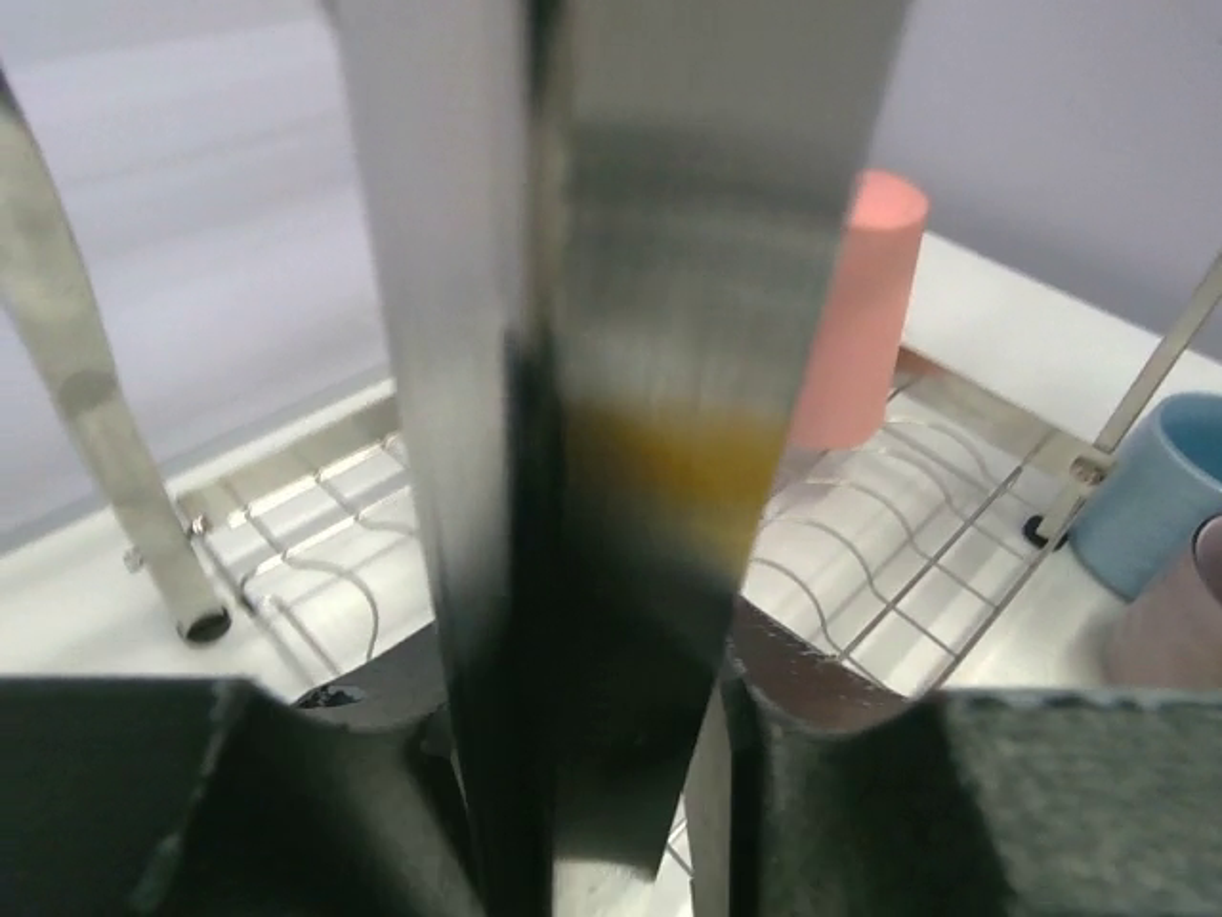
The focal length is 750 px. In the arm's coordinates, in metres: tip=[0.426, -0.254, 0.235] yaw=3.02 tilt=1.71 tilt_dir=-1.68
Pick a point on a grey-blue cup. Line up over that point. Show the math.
Grey-blue cup: at (1159, 491)
Where the gripper would land: (587, 909)
Offset right in the picture ≈ 0.279 m
Offset up in the picture ≈ 0.173 m
Picture right, in the arm's axes = (cos(yaw), sin(yaw)) = (cos(3.02), sin(3.02)) = (-0.993, 0.121)
Picture up, in the arm's axes = (-sin(yaw), cos(yaw)) = (-0.121, -0.993)
Move = offset right * picture right + offset up * picture up = 0.279 * (-0.993, 0.121) + 0.173 * (-0.121, -0.993) = (-0.298, -0.138) m
New position = tip + move = (0.426, -0.254) + (-0.298, -0.138) = (0.128, -0.392) m
Length of the move = sqrt((-0.298)^2 + (-0.138)^2) = 0.328 m
Lined up before moving (within 0.02 m)? 0.328 >= 0.02, so no
